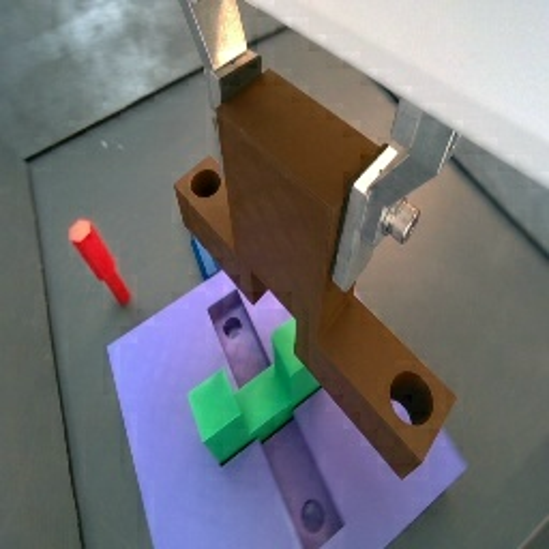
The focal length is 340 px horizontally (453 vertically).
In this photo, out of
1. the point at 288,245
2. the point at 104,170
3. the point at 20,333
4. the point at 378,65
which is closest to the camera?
the point at 378,65

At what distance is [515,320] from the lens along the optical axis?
0.36 m

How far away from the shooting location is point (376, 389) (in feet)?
0.55

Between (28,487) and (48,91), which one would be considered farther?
(48,91)

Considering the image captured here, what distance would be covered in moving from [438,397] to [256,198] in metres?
0.12

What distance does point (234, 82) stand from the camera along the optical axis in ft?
0.48

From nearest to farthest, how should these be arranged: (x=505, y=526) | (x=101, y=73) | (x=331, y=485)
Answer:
(x=331, y=485), (x=505, y=526), (x=101, y=73)

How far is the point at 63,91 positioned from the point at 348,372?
0.58 metres

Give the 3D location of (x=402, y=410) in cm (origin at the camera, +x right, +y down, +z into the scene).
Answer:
(11.2, 8.4, 27.8)

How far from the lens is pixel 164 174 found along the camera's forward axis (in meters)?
0.50

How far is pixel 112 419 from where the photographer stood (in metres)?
0.35

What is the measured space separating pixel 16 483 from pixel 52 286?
195 millimetres

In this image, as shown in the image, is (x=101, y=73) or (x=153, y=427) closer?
(x=153, y=427)

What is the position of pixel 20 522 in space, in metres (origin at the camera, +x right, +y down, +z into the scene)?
(-0.209, 0.155, 0.281)

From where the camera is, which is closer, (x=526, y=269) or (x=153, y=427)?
(x=153, y=427)

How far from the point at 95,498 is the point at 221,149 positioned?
300mm

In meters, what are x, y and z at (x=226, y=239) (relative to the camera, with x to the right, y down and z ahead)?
(-0.026, -0.018, 0.213)

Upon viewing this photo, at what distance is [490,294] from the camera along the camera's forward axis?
0.37m

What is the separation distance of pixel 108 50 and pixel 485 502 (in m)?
0.67

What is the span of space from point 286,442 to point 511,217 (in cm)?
34.4

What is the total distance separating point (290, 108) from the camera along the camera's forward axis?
0.14 meters

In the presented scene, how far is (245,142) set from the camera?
0.14 metres

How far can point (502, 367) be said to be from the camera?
338mm
